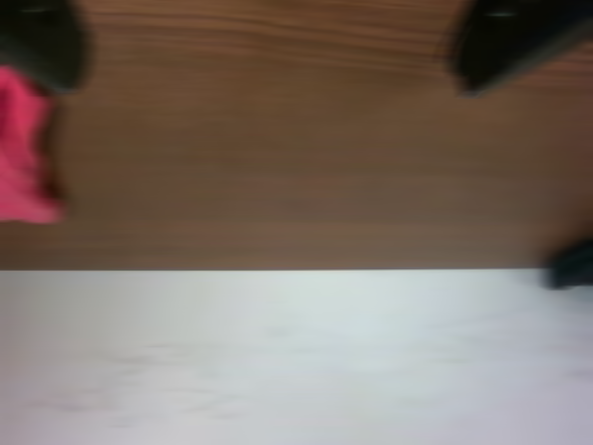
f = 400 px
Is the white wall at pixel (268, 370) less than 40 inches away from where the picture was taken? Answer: Yes
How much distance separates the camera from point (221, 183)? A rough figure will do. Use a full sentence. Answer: From the viewpoint of this photo, point (221, 183) is 16 inches away.
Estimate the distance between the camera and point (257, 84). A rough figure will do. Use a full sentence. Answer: As far as I can tell, point (257, 84) is 12 inches from the camera.
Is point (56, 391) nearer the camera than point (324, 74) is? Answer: No
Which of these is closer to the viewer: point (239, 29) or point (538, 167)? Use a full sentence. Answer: Of point (538, 167) and point (239, 29), the one nearer the lens is point (239, 29).
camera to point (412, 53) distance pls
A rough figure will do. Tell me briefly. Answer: Point (412, 53) lies at roughly 12 inches from the camera.
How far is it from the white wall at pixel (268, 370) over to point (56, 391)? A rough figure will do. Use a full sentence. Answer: The white wall at pixel (268, 370) and point (56, 391) sit about 11 inches from each other.
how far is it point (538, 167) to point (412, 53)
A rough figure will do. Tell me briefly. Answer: distance from point (538, 167) to point (412, 53) is roughly 9 inches
